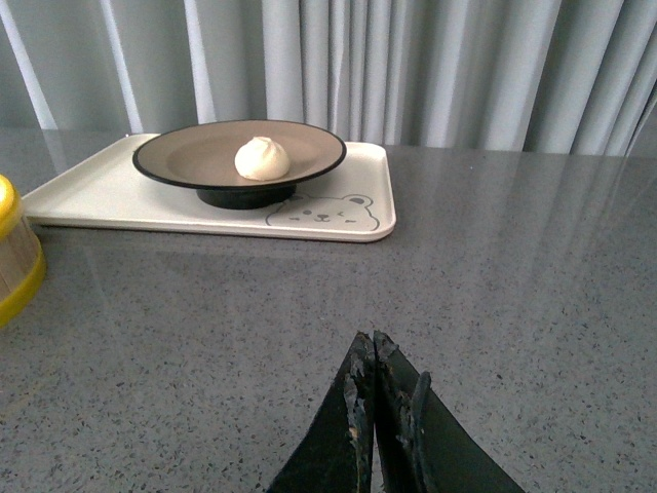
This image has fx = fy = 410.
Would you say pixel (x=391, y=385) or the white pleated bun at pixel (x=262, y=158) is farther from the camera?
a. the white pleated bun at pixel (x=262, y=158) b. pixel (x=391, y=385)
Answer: a
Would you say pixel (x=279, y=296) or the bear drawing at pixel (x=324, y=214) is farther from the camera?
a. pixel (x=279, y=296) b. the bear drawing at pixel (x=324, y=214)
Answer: b
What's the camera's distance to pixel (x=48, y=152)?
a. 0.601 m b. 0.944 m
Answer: a
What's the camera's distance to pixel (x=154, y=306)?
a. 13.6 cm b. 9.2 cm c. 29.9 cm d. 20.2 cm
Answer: c
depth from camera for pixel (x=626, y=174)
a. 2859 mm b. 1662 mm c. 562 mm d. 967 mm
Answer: c
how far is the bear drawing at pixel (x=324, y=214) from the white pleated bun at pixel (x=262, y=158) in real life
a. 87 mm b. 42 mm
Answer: a
